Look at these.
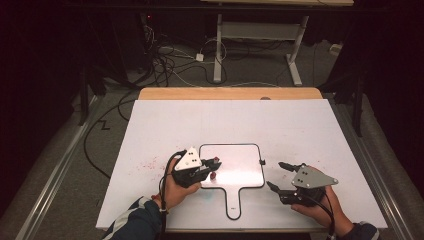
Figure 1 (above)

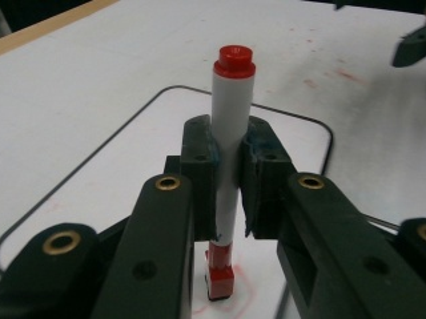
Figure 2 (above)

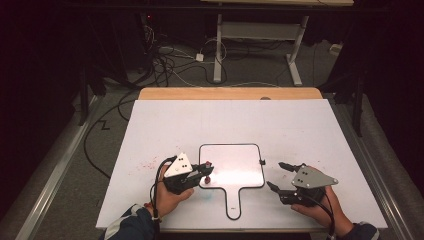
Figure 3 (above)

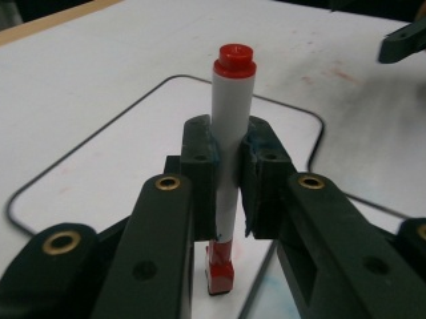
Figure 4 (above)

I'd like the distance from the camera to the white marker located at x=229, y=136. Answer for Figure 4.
Looks like 95 mm.

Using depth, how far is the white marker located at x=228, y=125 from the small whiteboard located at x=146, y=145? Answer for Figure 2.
Looks like 141 mm.

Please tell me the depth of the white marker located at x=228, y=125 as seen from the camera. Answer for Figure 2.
Looks like 94 mm.

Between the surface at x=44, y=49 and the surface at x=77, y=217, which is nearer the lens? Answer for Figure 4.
The surface at x=77, y=217 is in front.

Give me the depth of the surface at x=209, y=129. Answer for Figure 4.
It's about 102 mm away.

